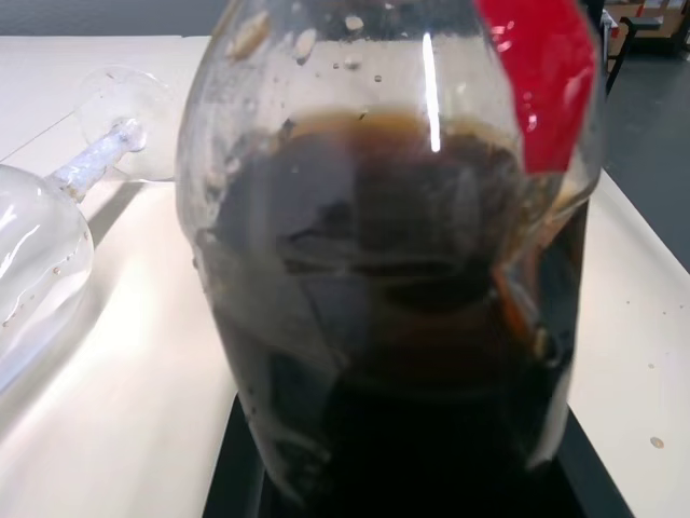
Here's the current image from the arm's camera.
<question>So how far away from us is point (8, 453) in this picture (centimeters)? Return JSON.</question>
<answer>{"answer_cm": 12.9}</answer>
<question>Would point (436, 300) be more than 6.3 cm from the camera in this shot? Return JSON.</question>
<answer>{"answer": true}</answer>
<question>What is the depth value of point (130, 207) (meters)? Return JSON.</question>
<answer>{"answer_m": 0.234}</answer>
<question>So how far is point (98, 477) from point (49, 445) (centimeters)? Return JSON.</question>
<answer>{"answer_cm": 2.2}</answer>
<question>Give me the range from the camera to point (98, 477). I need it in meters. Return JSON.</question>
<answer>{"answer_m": 0.122}</answer>
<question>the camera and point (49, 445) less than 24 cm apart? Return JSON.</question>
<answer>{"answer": true}</answer>
